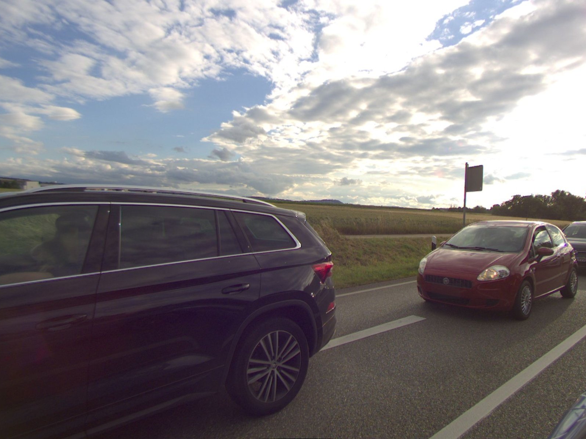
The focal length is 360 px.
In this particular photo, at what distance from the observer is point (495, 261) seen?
5406 mm

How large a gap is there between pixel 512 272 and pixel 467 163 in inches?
433

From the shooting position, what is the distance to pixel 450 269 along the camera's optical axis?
5.56 meters

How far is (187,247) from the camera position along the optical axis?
105 inches

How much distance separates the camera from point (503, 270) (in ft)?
17.4

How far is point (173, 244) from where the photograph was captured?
2.44 meters

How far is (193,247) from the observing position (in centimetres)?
262

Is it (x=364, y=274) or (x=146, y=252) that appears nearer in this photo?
(x=146, y=252)

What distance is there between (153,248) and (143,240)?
0.45 ft

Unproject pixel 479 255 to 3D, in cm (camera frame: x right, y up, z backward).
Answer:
(292, -54, -563)

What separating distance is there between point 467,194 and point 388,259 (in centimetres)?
433

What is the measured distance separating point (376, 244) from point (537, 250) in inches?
367

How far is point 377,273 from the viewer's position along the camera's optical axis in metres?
9.21

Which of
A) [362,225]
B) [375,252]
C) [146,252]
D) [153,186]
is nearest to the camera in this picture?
[146,252]

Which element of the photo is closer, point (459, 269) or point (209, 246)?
point (209, 246)

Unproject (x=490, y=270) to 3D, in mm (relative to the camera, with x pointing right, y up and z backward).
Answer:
(2969, -732, -5408)

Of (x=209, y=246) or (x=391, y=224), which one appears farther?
(x=391, y=224)

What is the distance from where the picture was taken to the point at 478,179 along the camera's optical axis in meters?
14.5

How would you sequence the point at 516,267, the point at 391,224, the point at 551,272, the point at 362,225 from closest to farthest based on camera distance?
1. the point at 516,267
2. the point at 551,272
3. the point at 362,225
4. the point at 391,224

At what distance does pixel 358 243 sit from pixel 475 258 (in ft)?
30.5

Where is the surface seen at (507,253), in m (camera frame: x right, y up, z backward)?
(3.27, -0.50, -5.50)

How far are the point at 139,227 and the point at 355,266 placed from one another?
30.8ft

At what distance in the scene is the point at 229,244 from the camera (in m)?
2.80
